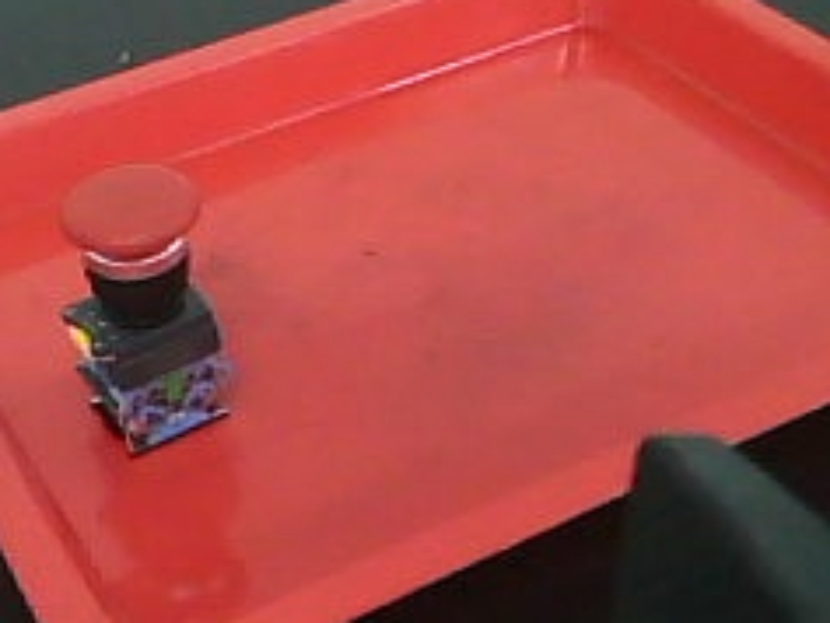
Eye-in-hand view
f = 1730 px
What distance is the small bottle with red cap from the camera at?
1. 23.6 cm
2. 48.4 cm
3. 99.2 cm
2
